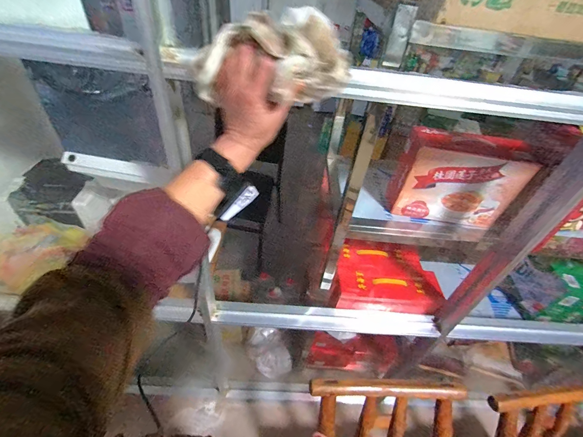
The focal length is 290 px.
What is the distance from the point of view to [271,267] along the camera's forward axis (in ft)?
5.054

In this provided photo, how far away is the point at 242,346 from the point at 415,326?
2.586 feet

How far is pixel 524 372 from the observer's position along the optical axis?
4.306ft

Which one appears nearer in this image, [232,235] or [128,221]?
[128,221]

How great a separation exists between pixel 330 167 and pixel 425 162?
32.6 centimetres

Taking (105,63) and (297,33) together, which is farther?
(105,63)

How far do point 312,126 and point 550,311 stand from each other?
129.4 cm

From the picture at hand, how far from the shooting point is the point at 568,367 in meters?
1.159

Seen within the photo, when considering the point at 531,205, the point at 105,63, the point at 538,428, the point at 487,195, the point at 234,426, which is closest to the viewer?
the point at 105,63

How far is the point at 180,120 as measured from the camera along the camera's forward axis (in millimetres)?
469

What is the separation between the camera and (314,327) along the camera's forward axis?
0.903 m

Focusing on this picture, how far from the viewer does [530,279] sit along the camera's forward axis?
108.2cm

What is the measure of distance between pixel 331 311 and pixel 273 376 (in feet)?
2.072

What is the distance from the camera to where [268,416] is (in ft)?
4.172

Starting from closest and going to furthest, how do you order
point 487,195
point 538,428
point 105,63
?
point 105,63, point 487,195, point 538,428

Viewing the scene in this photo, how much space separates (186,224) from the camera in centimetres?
33.5

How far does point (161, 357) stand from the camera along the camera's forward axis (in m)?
1.235

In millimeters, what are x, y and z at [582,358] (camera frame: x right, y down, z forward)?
(1118, 537, 1118)

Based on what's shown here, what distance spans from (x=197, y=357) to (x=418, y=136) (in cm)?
123.1

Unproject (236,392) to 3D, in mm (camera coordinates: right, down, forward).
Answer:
(-245, 773, 1297)

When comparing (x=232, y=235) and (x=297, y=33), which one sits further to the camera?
(x=232, y=235)

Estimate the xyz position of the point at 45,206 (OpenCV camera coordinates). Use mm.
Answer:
(-808, -41, 956)

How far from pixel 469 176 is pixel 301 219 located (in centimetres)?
94.1
